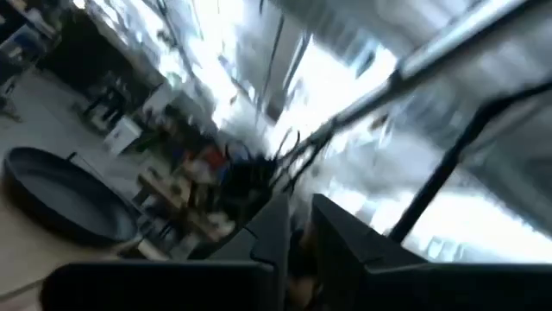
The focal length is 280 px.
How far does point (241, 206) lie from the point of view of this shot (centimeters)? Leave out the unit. 51.9
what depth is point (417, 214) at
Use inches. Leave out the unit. 32.2
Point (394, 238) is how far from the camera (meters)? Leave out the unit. 0.812
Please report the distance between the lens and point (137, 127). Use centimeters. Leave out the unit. 466.8
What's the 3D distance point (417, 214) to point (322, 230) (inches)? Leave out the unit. 33.3
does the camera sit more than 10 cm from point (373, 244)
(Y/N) N.
